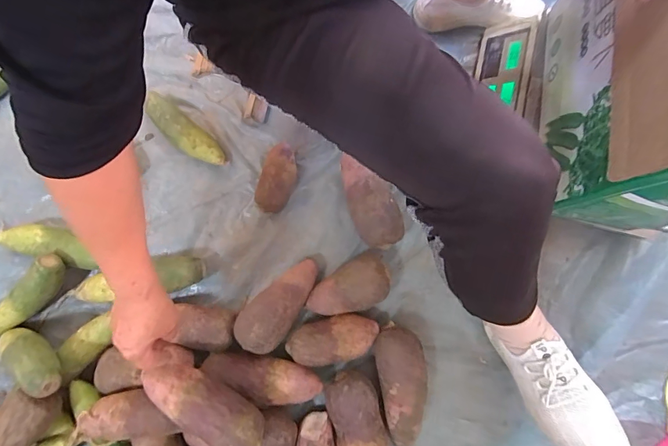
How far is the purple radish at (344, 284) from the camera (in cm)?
60.2
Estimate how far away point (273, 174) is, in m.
0.634
